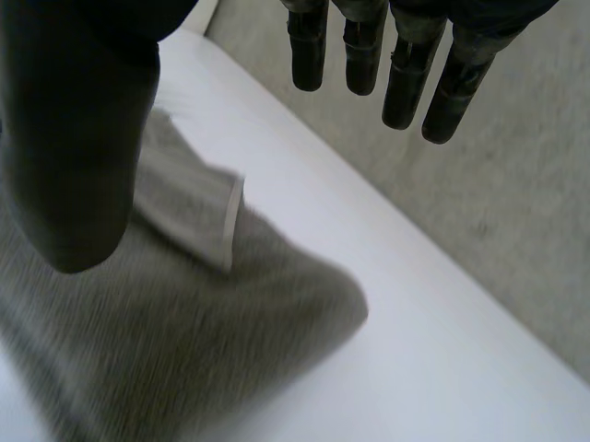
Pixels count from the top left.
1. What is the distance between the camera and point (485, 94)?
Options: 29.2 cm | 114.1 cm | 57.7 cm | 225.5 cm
57.7 cm
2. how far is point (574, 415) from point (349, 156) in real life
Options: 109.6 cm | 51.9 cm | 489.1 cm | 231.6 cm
51.9 cm
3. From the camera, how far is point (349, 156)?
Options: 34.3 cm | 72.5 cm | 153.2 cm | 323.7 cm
72.5 cm
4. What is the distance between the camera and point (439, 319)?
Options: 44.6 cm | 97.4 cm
44.6 cm
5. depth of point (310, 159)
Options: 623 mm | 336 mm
623 mm
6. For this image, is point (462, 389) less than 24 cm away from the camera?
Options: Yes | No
No
